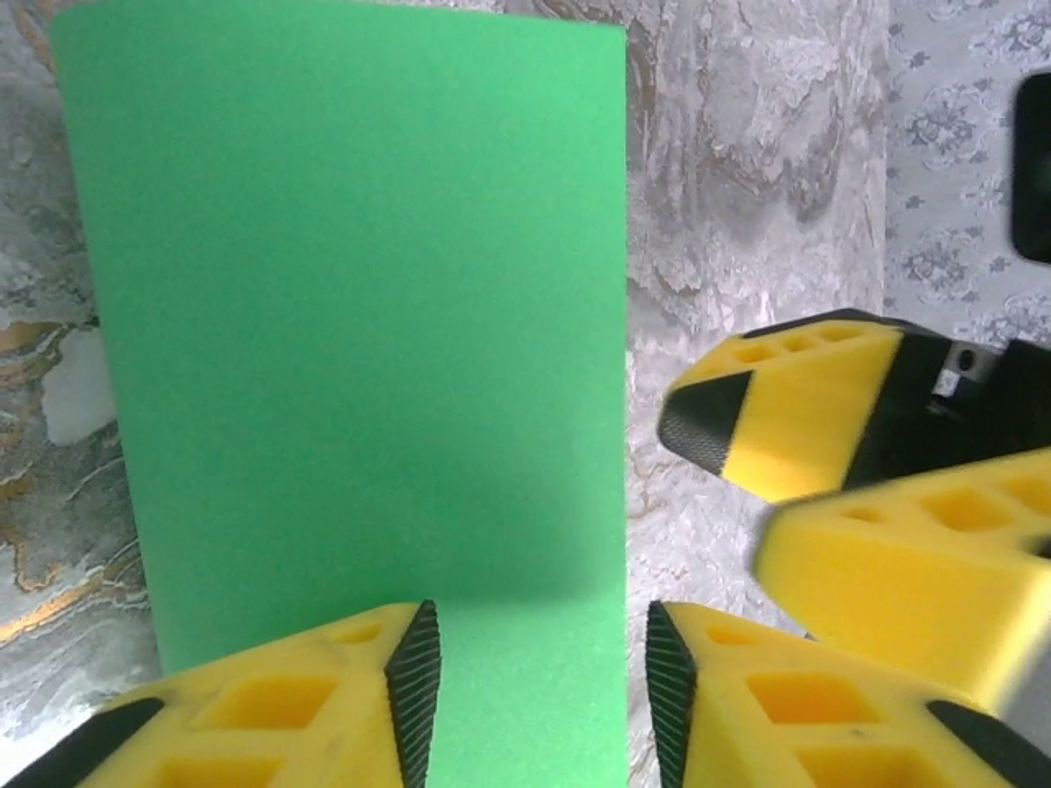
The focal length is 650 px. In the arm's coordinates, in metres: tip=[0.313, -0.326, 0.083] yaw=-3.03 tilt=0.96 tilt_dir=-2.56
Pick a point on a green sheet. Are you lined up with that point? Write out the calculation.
Green sheet: at (352, 206)
Spot straight below the gripper: (464, 609)
Offset right in the picture ~ -0.016 m
Offset up in the picture ~ 0.061 m
Picture right, in the arm's axes = (cos(yaw), sin(yaw)) = (cos(-3.03), sin(-3.03)) = (-0.994, -0.111)
Picture up, in the arm's axes = (-sin(yaw), cos(yaw)) = (0.111, -0.994)
Move = offset right * picture right + offset up * picture up = -0.016 * (-0.994, -0.111) + 0.061 * (0.111, -0.994) = (0.023, -0.059) m
New position = tip + move = (0.313, -0.326) + (0.023, -0.059) = (0.336, -0.385) m
Length of the move = sqrt(0.023**2 + (-0.059)**2) = 0.063 m
Lined up (within 0.02 m)? 0.063 >= 0.02, so no
